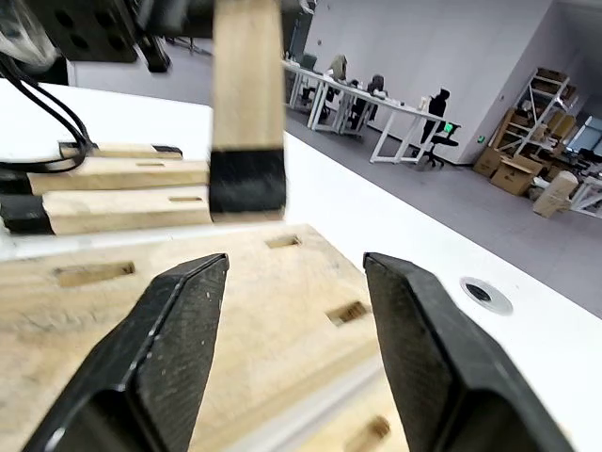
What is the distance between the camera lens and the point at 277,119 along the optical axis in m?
0.111

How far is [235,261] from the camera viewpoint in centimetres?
21.4

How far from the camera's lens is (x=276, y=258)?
231mm

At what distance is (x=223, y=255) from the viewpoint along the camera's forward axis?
10.2cm

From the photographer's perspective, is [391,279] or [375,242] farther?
[375,242]

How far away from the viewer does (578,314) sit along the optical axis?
344 mm

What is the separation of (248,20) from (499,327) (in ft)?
1.063

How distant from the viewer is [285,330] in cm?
17.3

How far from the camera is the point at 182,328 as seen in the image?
67 mm

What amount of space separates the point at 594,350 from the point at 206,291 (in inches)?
16.02

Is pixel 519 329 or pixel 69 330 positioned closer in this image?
pixel 69 330

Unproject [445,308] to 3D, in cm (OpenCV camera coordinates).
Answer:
(3.2, 1.4, 6.3)

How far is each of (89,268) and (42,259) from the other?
0.087 ft

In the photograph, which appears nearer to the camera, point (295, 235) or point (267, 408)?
point (267, 408)

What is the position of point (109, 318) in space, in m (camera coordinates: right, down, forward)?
(-0.097, 0.039, 0.148)

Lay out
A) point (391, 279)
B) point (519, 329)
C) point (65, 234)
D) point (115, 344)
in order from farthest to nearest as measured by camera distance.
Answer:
1. point (519, 329)
2. point (65, 234)
3. point (391, 279)
4. point (115, 344)

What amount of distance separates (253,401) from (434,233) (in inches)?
14.96

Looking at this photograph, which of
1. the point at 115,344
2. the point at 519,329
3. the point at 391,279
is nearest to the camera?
the point at 115,344

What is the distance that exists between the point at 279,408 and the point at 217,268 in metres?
0.082

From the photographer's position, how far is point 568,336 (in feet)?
0.988

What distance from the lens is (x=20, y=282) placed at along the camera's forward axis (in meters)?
0.151

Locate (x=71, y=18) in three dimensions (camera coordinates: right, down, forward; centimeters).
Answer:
(-8.7, -8.6, 10.7)

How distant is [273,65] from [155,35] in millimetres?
58
